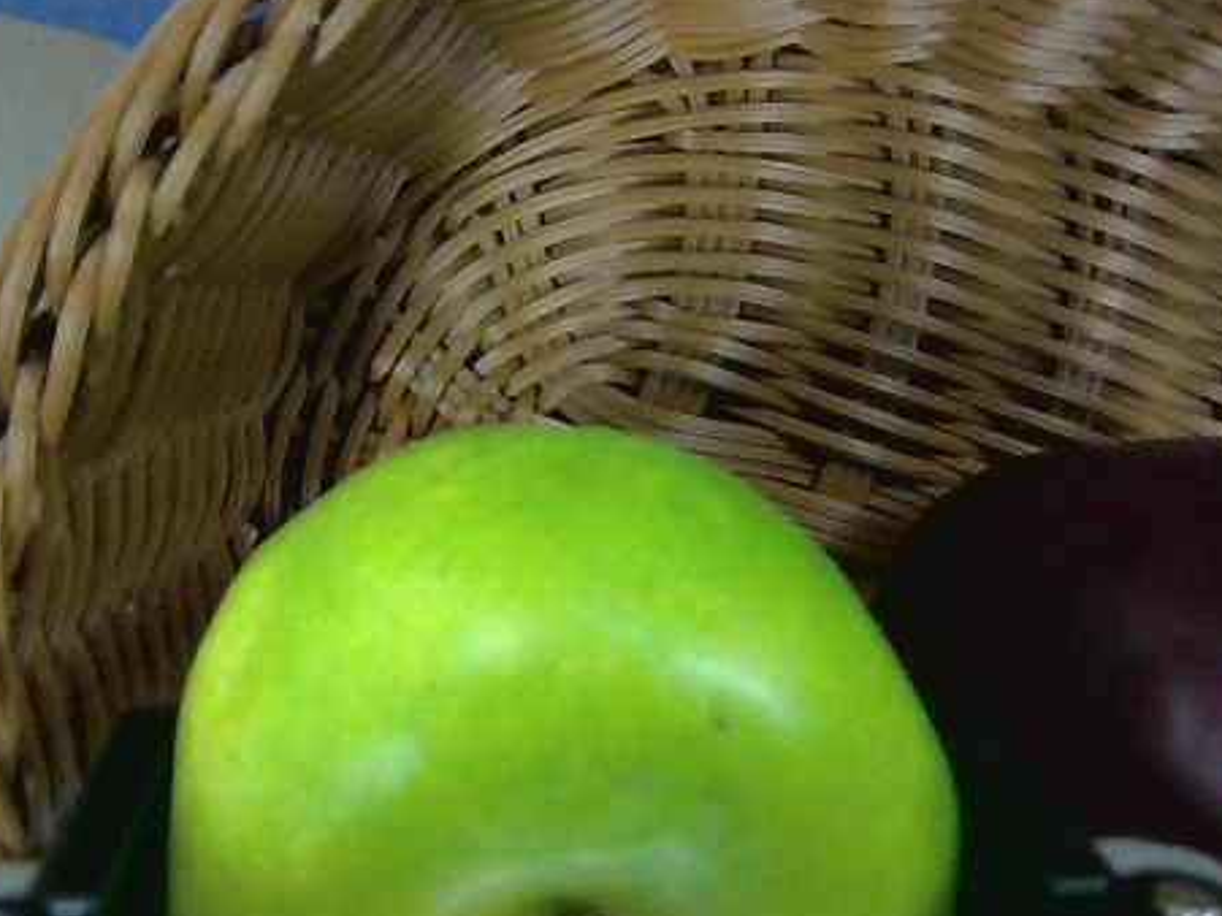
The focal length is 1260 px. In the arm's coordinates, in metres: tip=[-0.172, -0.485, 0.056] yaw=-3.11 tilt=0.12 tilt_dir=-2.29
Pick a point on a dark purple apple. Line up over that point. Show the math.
Dark purple apple: at (1114, 638)
Where the gripper would land: (534, 738)
Error right in the picture ≈ 0.069 m
Error up in the picture ≈ 0.014 m
Picture right, in the arm's axes = (cos(yaw), sin(yaw)) = (cos(-3.11), sin(-3.11)) = (-1.000, -0.032)
Picture up, in the arm's axes = (-sin(yaw), cos(yaw)) = (0.032, -1.000)
Move = error right × picture right + error up × picture up = 0.069 × (-1.000, -0.032) + 0.014 × (0.032, -1.000) = (-0.069, -0.016) m
Target = tip + move = (-0.172, -0.485) + (-0.069, -0.016) = (-0.241, -0.501) m
Distance to move = √((-0.069)² + (-0.016)²) = 0.071 m
Lined up to begin with (within 0.02 m)? 0.071 ≥ 0.02, so no
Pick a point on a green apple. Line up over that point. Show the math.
Green apple: at (562, 692)
Where the gripper would land: (534, 738)
Error right in the picture ≈ -0.004 m
Error up in the picture ≈ 0.022 m
Picture right, in the arm's axes = (cos(yaw), sin(yaw)) = (cos(-3.11), sin(-3.11)) = (-1.000, -0.032)
Picture up, in the arm's axes = (-sin(yaw), cos(yaw)) = (0.032, -1.000)
Move = error right × picture right + error up × picture up = -0.004 × (-1.000, -0.032) + 0.022 × (0.032, -1.000) = (0.005, -0.022) m
Target = tip + move = (-0.172, -0.485) + (0.005, -0.022) = (-0.167, -0.507) m
Distance to move = √(0.005² + (-0.022)²) = 0.023 m
Lined up to begin with (within 0.02 m)? 0.023 ≥ 0.02, so no
